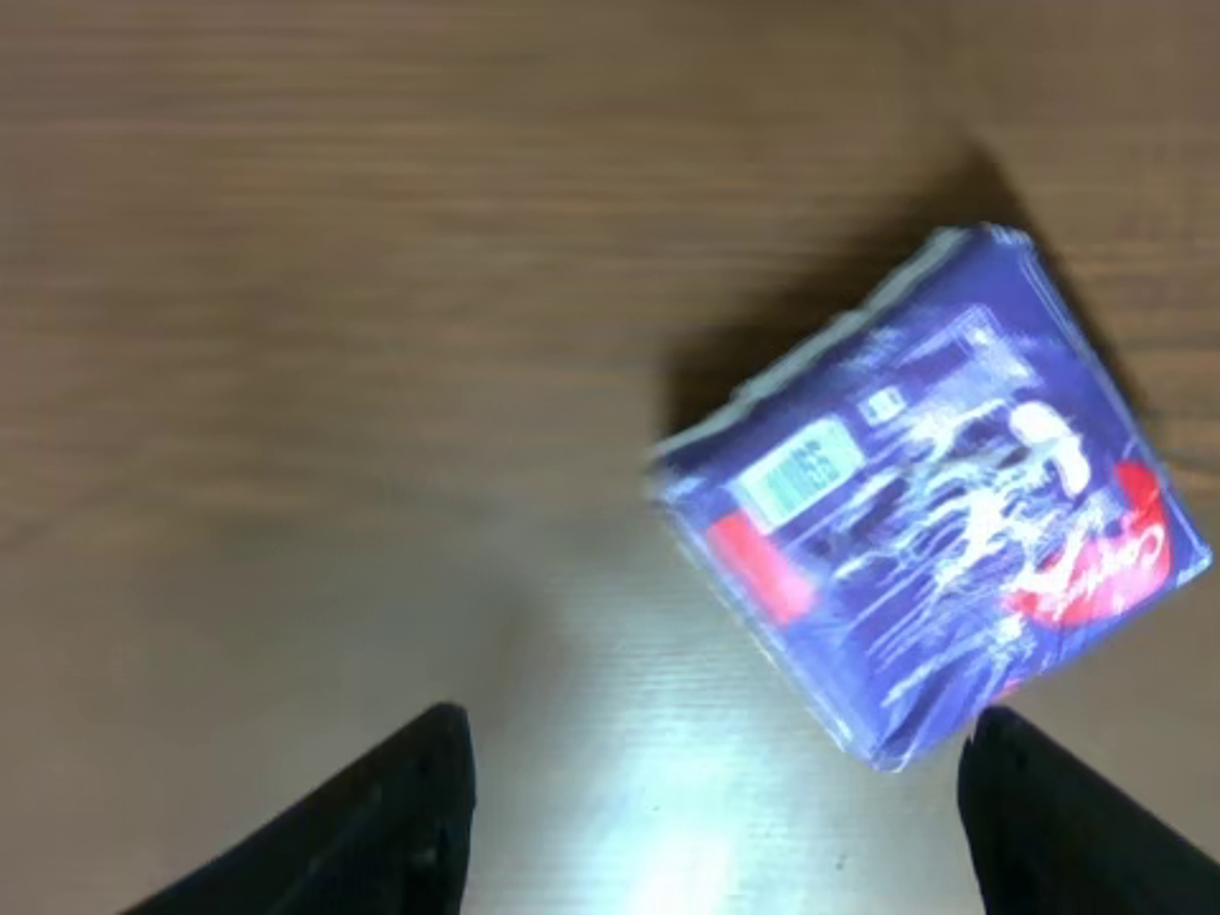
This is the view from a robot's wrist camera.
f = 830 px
Please work out how wide the purple snack packet is. [centimetres] Leave out the unit. -> 13.3
How far into the scene is the purple snack packet, counting from the camera? [centimetres] Leave out the unit. -> 24.8
